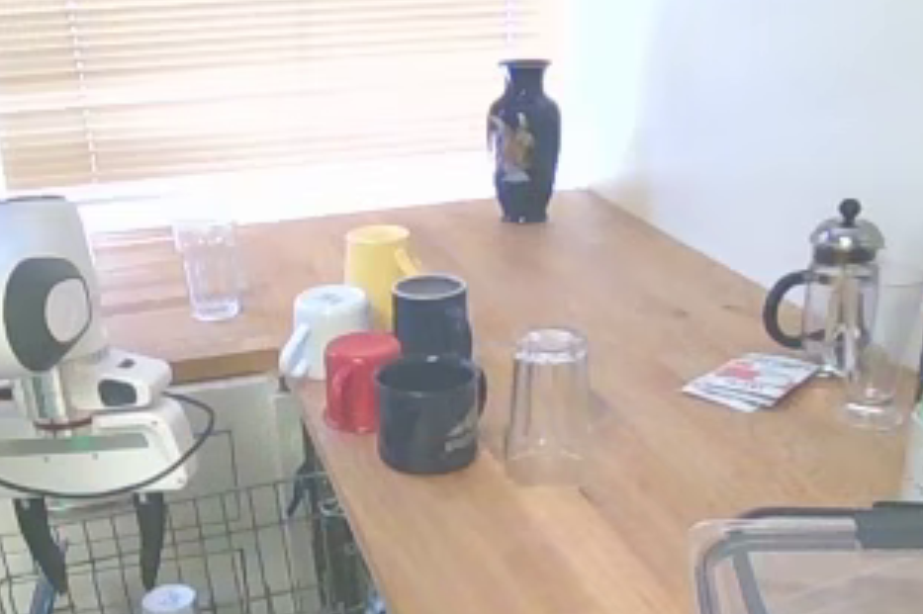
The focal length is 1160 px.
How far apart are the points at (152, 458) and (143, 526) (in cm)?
6.9
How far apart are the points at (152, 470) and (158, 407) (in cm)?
5.7
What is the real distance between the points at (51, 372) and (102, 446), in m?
0.081
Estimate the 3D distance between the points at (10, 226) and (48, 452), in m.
0.205
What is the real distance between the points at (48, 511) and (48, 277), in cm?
25.9
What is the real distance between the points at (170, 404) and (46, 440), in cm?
11.4
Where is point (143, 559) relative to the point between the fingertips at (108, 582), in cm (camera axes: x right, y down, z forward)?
3.7, -2.5, -2.7
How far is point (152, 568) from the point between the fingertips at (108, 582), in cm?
5.4
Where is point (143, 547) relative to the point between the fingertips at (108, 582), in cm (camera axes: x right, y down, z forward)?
3.7, -3.6, -3.0
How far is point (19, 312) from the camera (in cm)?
83.8
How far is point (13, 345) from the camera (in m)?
0.842
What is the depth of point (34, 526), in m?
1.026
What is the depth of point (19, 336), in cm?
84.1
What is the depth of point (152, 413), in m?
0.958
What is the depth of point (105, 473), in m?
0.989
